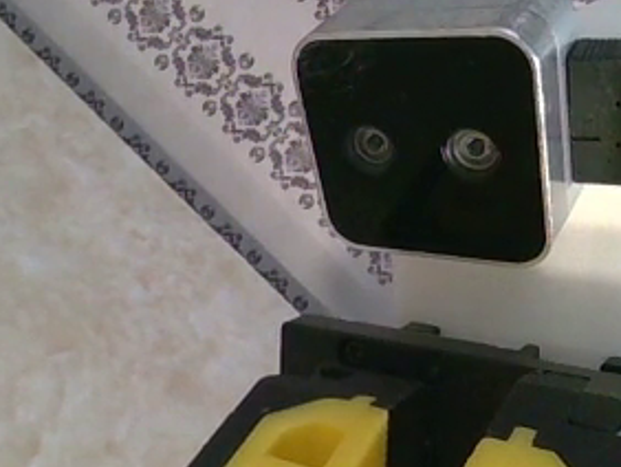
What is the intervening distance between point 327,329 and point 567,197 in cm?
5.2

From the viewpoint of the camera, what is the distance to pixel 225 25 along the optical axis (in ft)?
2.422

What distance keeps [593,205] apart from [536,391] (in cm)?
3.3

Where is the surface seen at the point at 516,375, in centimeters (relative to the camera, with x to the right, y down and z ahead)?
(3.5, 2.4, 15.1)

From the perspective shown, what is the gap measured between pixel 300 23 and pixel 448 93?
0.596 metres

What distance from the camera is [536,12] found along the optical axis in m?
0.133

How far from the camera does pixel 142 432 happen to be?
531 millimetres

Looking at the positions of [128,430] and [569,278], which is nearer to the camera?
[569,278]

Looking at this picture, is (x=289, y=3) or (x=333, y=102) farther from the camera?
(x=289, y=3)

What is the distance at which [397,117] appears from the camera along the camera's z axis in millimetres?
146

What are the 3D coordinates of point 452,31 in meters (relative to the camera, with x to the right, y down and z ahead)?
(0.022, -0.031, 0.134)

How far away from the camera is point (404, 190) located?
0.503 feet

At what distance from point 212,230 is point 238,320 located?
0.096 m

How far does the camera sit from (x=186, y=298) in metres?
0.643

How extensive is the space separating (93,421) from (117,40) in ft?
1.294

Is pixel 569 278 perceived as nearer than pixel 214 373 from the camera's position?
Yes

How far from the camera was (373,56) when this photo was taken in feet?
0.465

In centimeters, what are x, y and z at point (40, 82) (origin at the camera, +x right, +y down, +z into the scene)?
(-22.4, -12.5, 70.8)

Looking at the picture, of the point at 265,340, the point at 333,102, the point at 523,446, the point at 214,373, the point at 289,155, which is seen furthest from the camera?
the point at 289,155

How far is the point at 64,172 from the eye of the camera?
2.135ft

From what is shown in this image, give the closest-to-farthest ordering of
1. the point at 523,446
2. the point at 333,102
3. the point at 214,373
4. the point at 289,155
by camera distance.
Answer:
the point at 523,446
the point at 333,102
the point at 214,373
the point at 289,155

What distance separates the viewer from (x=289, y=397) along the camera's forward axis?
15.0cm

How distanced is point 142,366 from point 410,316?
0.420 meters
